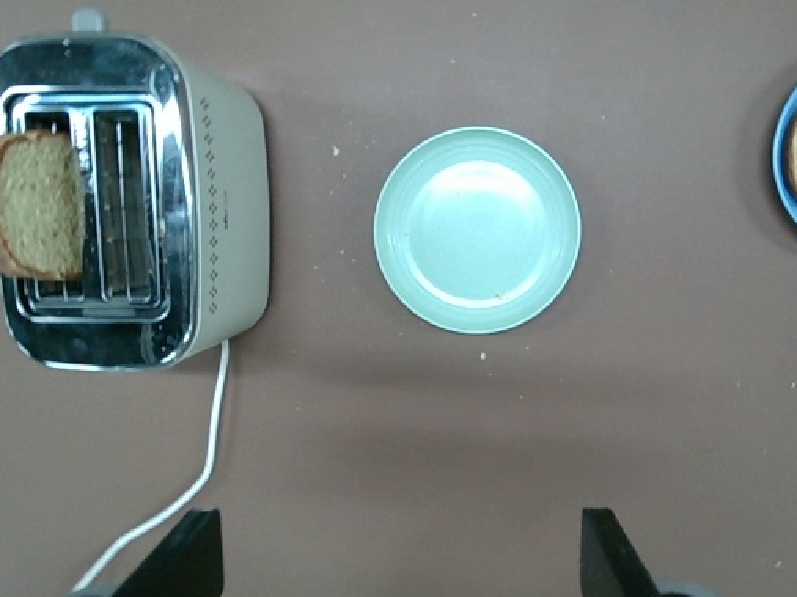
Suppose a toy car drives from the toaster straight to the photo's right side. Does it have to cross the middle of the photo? yes
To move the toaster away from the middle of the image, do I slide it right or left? left
